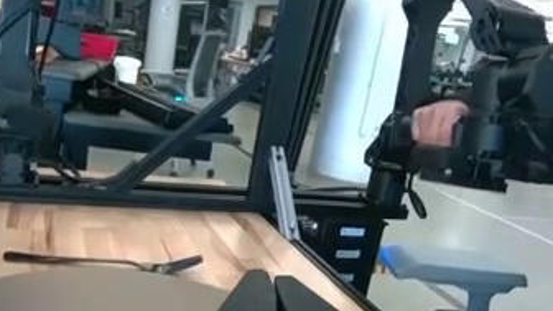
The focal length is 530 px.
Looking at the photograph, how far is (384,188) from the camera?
0.95 m

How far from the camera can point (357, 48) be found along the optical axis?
3817 mm

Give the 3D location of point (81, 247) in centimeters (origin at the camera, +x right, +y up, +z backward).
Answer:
(-19.7, -9.3, -51.8)

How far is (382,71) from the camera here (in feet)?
12.32

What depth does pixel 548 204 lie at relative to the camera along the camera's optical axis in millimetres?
3139

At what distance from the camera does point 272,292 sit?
9.4 cm

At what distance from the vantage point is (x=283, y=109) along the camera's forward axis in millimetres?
805

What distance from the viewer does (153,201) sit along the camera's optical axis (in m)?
0.67

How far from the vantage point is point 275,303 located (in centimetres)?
8.9

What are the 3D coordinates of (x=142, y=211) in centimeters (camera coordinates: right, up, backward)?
(-17.0, -7.1, -65.8)

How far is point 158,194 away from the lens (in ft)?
2.22

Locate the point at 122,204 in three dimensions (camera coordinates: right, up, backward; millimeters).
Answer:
(-196, -63, -661)
